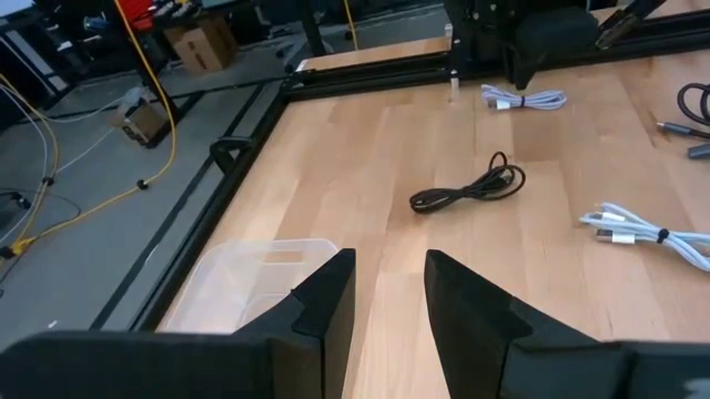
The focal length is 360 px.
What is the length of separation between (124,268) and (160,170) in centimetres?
102.7

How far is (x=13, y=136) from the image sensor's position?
453.5 cm

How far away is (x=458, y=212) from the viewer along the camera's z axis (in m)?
0.416

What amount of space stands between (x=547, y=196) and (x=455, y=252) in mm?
123

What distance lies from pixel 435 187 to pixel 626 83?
12.26 inches

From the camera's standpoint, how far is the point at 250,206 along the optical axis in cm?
53.4

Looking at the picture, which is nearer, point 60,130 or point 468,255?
point 468,255

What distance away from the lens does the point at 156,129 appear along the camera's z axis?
336.6 cm

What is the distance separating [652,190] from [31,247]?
11.440 ft

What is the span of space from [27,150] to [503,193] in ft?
17.794

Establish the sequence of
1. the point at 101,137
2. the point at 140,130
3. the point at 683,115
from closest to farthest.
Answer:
the point at 683,115
the point at 140,130
the point at 101,137

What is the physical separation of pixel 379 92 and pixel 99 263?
2371 millimetres

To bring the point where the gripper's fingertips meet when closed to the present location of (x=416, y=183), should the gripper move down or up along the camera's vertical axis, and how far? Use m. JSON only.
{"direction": "up", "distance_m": 0.045}

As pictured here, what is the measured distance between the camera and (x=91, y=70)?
4838 millimetres

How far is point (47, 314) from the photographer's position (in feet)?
6.661

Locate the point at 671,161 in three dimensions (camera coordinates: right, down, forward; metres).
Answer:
(0.338, -0.046, 0.382)

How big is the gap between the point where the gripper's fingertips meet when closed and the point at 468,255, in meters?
0.284

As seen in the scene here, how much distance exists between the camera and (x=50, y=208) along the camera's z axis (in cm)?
292.0

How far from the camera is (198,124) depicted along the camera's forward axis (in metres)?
3.291

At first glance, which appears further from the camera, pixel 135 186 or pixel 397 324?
pixel 135 186

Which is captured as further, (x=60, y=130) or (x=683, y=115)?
(x=60, y=130)

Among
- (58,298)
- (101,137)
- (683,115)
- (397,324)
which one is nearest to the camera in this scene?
(397,324)

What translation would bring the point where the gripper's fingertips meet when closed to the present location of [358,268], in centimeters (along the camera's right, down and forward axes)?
(-0.9, 5.3, 29.0)

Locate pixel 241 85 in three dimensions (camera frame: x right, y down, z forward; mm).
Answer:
(-1181, -1195, 3627)

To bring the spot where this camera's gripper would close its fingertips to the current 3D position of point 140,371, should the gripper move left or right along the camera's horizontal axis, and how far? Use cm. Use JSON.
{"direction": "left", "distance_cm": 3.2}

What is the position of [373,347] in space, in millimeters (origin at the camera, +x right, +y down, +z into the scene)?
(14, 134, 333)

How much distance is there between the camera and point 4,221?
9.765ft
